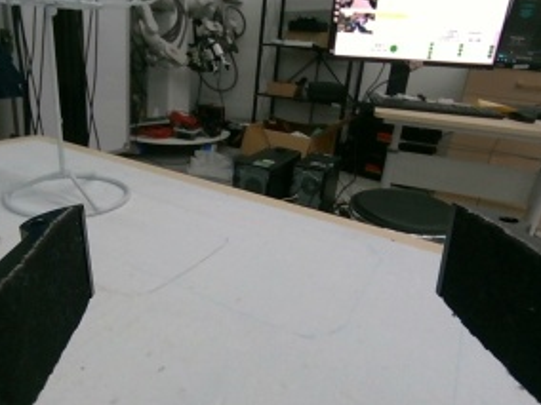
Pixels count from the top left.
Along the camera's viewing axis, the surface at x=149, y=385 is 220 mm out.
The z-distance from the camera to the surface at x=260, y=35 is 3185 mm.
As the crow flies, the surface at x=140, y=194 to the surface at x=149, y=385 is 300 mm.
